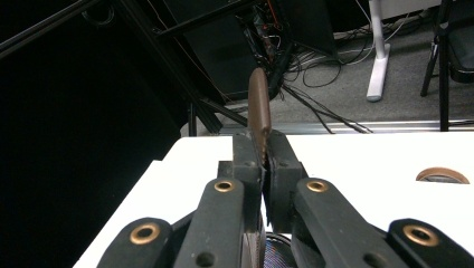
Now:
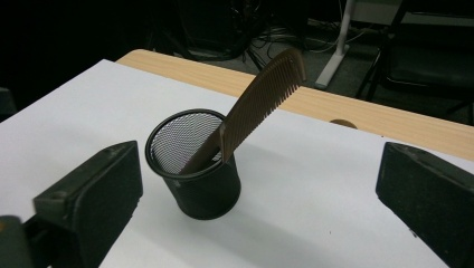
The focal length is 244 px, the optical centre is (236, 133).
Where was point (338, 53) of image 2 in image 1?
[380, 56]
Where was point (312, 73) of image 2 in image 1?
[359, 86]
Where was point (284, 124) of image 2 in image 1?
[360, 197]
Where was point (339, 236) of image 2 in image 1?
out of view
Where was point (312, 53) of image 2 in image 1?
[350, 65]
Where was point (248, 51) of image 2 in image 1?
[284, 87]
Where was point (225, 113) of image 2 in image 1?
hidden
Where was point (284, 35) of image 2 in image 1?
[314, 59]
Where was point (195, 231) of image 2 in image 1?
out of view
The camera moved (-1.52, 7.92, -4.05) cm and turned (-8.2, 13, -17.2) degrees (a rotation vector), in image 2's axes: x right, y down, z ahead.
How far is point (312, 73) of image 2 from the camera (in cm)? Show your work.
Same point in image 1: (359, 86)
Lens distortion: small
Corrected for the turn = (359, 86) rotated by (8.2, -13, 17.2) degrees = (311, 84)
Disparity in y = 84 - 73 = 11 px
Pixels from centre = 84 - 133 = -49 px
Depth = (focal length * move down - pixels from centre * move ahead) / disparity = (244 * 7.92 - (-49) * (-4.05)) / 11 = (1932.48 - 198.45) / 11 = 1734.03 / 11 = 157.6 cm
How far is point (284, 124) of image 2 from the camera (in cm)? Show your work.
Same point in image 1: (360, 197)
Lens distortion: small
Corrected for the turn = (360, 197) rotated by (8.2, -13, 17.2) degrees = (278, 180)
Disparity in y = 180 - 124 = 56 px
Pixels from centre = 180 - 133 = 47 px
Depth = (focal length * move down - pixels from centre * move ahead) / disparity = (244 * 7.92 - 47 * (-4.05)) / 56 = (1932.48 - (-190.35)) / 56 = 2122.83 / 56 = 37.9 cm
